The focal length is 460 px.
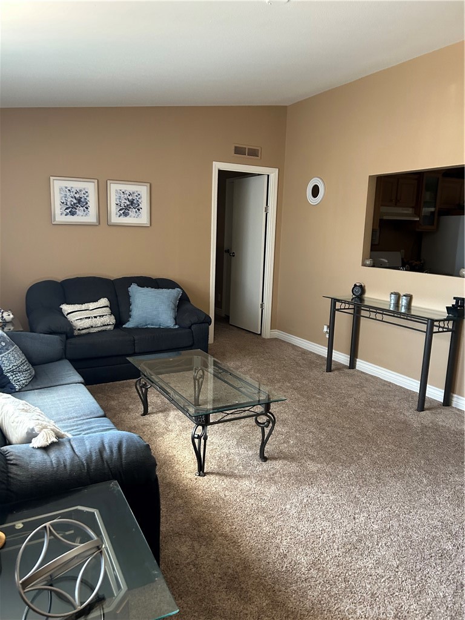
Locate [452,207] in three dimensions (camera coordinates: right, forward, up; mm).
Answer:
(2097, 4367, 978)

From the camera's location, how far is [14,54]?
2.70 meters

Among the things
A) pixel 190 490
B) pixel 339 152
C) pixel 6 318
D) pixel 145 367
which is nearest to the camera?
pixel 190 490

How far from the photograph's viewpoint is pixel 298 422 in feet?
10.9

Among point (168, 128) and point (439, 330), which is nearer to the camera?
point (439, 330)

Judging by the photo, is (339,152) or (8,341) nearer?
(8,341)

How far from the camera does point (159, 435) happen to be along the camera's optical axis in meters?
3.04

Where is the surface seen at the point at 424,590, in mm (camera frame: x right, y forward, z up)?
(753, 1802, -1103)

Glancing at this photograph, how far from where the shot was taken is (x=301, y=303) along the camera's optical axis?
5.47 m

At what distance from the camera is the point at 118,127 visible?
15.3 feet

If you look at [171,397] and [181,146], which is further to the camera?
[181,146]

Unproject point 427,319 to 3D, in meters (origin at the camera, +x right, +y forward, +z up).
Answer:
(1.49, 3.50, -0.07)

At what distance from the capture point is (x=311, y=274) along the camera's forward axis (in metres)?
5.27

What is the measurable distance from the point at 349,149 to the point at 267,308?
213cm

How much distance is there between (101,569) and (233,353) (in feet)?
12.7

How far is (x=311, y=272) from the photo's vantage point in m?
5.27

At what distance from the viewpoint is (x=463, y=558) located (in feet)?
6.53

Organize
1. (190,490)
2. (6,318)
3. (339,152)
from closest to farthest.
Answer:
(190,490) < (6,318) < (339,152)

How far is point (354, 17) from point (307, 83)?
64.5 inches

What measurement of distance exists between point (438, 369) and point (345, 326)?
1.17m

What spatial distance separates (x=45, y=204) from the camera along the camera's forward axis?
445 cm

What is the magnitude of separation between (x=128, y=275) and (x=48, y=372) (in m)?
2.03

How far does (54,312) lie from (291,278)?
110 inches
